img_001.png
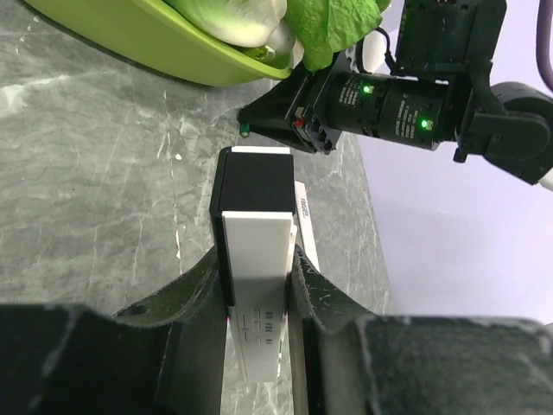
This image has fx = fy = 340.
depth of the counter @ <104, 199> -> 22.3 cm
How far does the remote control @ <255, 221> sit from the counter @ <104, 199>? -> 17.2 cm
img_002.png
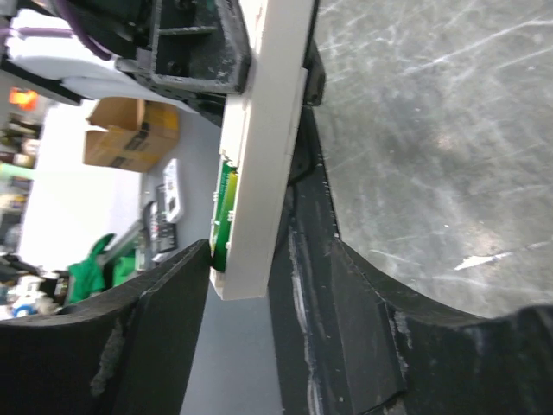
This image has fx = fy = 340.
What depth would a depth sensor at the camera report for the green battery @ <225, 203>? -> 14.3 cm
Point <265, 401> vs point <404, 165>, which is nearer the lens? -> Point <404, 165>
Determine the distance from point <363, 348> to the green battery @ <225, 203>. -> 8.0 cm
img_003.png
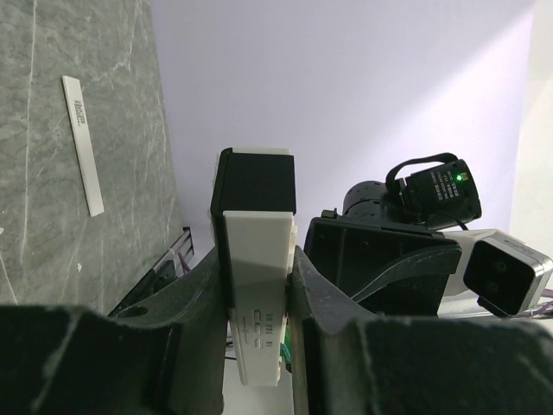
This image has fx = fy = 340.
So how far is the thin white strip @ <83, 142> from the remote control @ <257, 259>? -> 35.0 cm
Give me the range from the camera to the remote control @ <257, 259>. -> 10.2 cm
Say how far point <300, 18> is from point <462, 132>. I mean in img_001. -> 16.0 cm
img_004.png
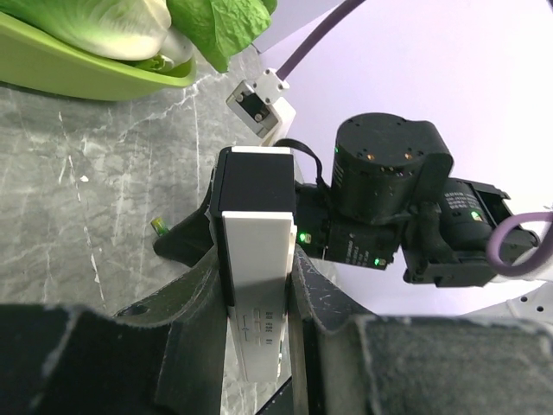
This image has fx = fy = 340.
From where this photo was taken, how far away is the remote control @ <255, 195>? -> 9.1 cm
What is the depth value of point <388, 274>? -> 77.0 cm
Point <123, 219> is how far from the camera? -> 29.9 cm
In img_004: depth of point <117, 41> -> 22.8 cm
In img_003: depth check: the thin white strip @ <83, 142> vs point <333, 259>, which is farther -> The thin white strip @ <83, 142>
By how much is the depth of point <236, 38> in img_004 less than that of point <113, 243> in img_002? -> 65.1 cm
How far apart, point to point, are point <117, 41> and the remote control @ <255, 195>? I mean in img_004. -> 20.4 cm
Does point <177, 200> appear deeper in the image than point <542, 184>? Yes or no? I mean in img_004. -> No
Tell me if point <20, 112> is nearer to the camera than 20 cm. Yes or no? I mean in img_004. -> No
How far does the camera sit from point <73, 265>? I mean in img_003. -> 33.9 cm
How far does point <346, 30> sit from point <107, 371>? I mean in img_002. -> 44.5 cm
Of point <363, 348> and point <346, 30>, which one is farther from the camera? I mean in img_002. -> Point <346, 30>
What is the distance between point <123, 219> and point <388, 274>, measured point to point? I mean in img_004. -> 62.9 cm
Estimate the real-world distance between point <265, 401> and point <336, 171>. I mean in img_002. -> 27.2 cm
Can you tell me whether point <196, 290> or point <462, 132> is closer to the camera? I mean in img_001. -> Point <196, 290>
